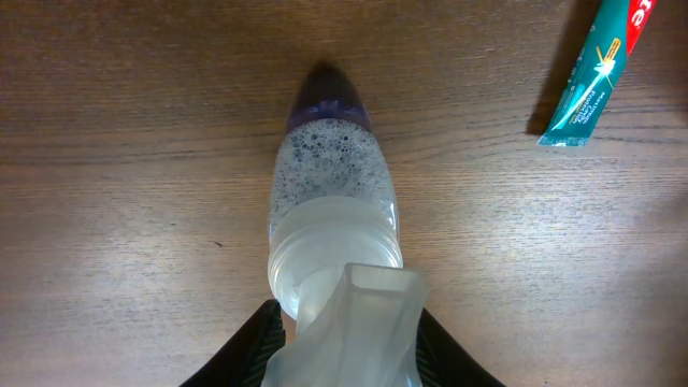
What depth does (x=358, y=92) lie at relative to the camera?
8.00 inches

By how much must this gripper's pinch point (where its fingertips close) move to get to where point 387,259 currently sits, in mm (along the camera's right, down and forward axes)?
(14, -13, 16)

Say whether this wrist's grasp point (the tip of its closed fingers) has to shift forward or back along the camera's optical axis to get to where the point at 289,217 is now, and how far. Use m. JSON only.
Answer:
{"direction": "forward", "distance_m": 0.022}

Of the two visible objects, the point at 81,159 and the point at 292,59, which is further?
the point at 81,159

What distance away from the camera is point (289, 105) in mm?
205

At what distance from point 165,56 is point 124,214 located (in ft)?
0.369

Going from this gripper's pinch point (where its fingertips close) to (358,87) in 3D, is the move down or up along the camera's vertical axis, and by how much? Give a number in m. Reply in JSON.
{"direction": "up", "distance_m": 0.095}

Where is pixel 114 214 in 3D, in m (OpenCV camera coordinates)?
(-0.156, 0.014, 0.235)

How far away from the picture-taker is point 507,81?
20.3cm

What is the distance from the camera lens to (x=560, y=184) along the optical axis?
0.237 metres

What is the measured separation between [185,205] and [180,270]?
5.7 centimetres

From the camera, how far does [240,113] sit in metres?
0.206

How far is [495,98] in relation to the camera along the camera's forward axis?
0.208 metres

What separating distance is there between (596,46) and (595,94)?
0.085ft

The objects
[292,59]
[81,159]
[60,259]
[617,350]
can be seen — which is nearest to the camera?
[292,59]

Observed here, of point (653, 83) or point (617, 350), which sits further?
point (617, 350)

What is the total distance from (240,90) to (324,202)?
0.388 ft

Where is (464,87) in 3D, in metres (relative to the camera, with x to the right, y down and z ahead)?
(0.070, -0.062, 0.204)

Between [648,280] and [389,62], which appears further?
[648,280]

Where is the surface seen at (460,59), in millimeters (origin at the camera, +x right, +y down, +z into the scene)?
(65, -76, 197)

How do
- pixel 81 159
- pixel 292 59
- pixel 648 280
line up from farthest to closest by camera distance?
pixel 648 280 → pixel 81 159 → pixel 292 59

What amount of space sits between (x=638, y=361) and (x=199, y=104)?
17.46 inches

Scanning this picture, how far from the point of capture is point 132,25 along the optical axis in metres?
0.182

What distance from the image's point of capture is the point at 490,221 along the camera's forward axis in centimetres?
25.0

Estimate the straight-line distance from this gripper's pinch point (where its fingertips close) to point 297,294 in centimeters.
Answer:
1.9

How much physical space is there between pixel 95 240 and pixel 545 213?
1.050 ft

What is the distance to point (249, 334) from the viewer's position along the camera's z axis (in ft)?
0.236
